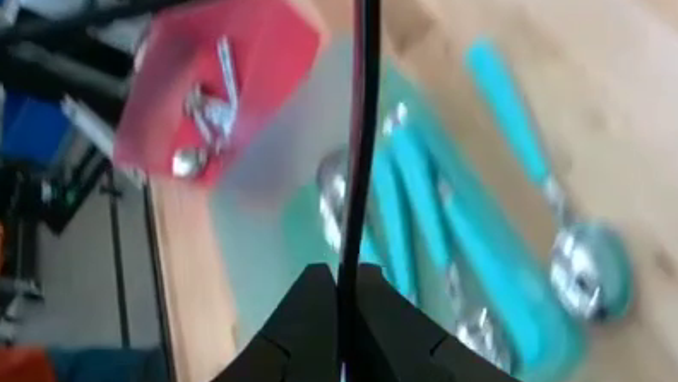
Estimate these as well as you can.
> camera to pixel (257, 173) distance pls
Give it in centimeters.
54.0 centimeters, roughly.
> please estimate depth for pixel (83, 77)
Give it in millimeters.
About 704 millimeters.
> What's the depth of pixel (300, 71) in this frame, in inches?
It's roughly 20.6 inches from the lens.
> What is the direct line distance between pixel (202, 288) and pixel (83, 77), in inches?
Estimated: 13.8 inches.
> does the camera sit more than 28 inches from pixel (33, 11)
Yes.
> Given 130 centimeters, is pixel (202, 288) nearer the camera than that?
Yes.
